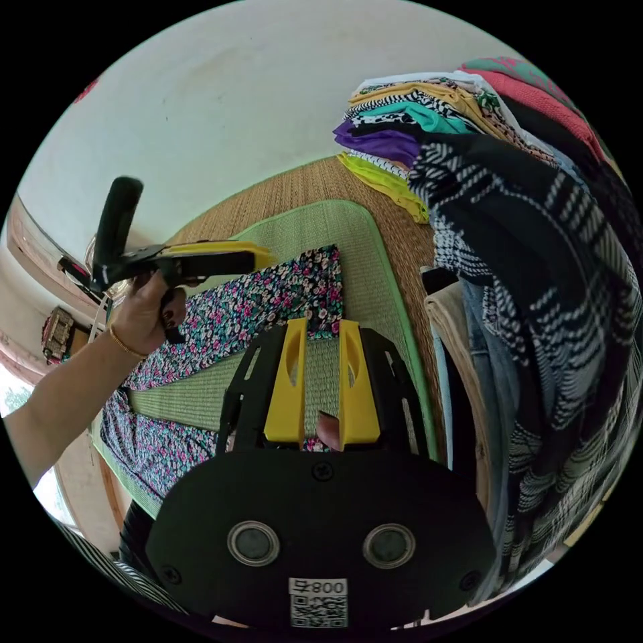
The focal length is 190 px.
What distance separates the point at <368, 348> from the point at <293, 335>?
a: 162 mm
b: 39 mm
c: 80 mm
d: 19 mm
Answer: b
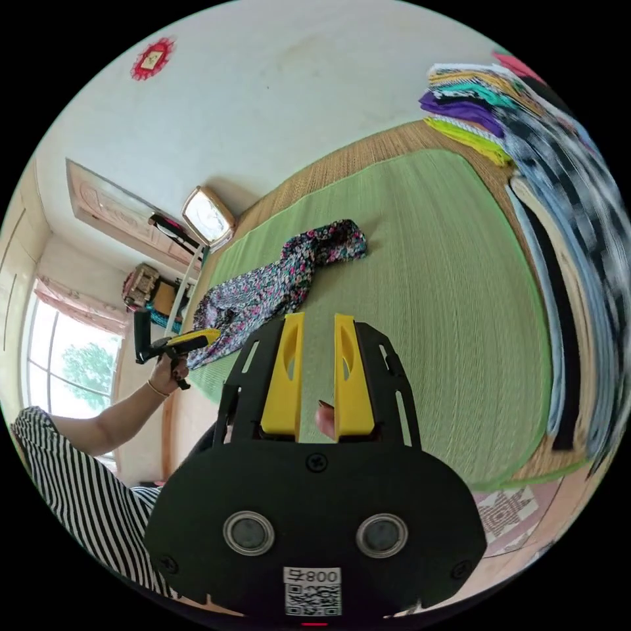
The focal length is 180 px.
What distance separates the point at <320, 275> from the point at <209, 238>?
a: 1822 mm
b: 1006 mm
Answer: b
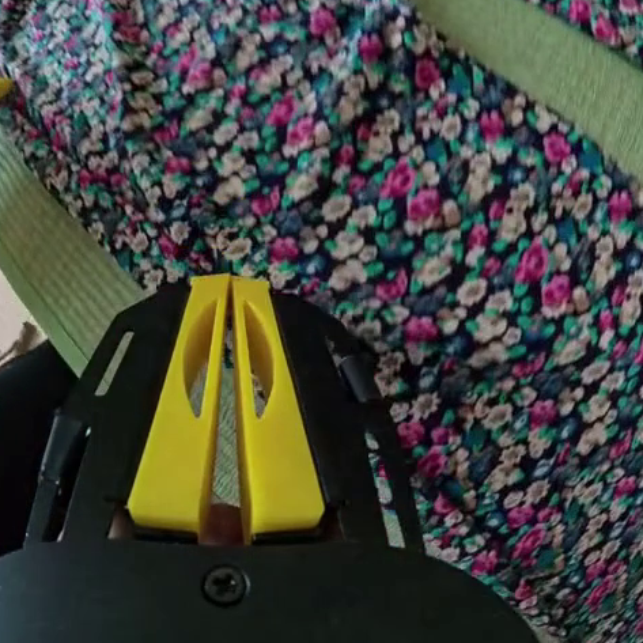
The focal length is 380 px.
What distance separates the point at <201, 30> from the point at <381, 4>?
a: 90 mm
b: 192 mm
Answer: a
